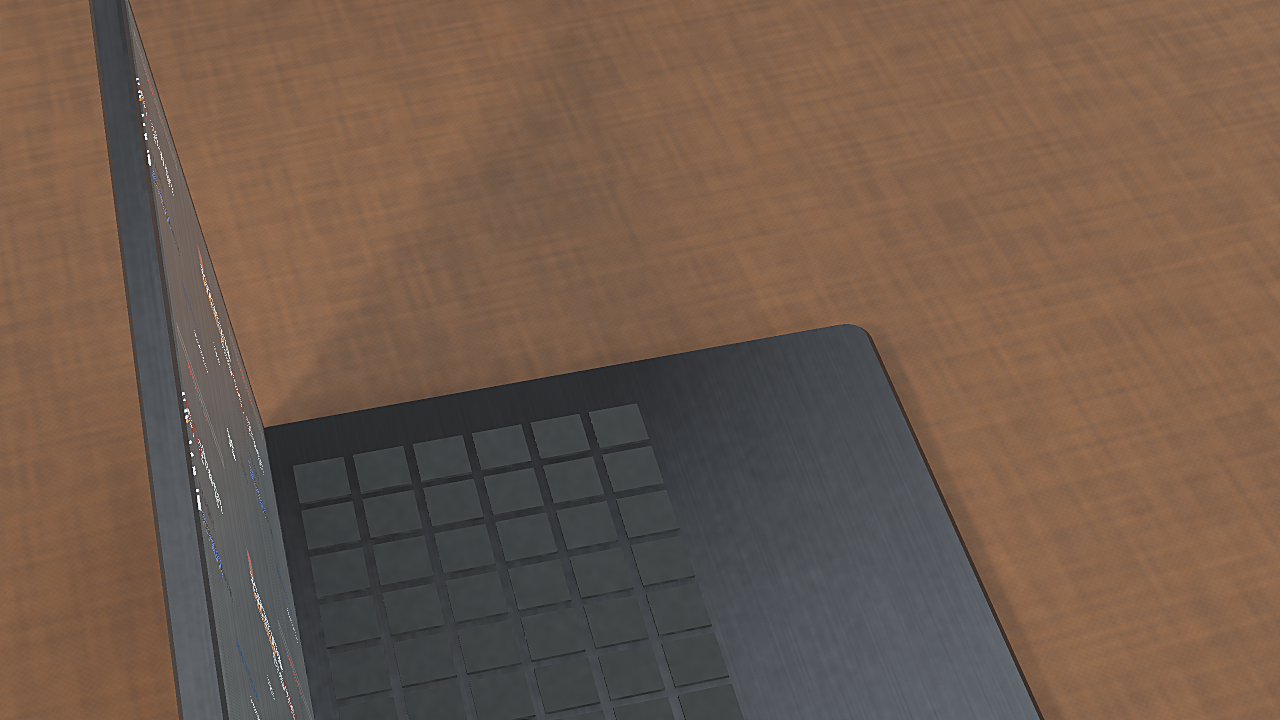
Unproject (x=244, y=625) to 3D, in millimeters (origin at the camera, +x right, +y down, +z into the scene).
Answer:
(-87, 58, 495)

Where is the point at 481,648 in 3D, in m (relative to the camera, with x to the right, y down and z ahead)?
(-0.046, 0.084, 0.657)

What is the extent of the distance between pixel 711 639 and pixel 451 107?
27.7cm

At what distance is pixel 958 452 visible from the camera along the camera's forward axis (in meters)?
0.727

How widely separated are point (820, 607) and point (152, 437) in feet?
0.854

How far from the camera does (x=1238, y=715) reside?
0.655 m

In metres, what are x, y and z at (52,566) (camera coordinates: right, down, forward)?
(-0.181, 0.064, 0.696)

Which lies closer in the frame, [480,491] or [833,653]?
[833,653]

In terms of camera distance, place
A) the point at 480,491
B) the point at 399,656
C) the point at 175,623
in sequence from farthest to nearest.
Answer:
the point at 480,491
the point at 399,656
the point at 175,623

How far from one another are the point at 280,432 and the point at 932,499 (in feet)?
0.678

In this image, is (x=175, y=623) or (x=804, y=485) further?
(x=804, y=485)

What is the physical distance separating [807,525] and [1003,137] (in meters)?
0.215

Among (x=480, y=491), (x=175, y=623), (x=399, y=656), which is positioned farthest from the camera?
(x=480, y=491)

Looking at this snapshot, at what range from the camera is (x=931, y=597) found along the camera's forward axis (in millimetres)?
671

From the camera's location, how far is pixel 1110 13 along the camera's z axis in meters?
0.890

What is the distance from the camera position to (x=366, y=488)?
2.298 ft

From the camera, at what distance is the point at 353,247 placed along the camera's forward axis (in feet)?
2.614

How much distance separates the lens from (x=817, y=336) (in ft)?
2.453

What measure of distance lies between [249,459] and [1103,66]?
40.1cm

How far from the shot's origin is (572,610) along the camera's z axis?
66.6 cm

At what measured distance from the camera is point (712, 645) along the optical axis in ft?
2.156

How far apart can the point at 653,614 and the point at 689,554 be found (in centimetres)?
2.6
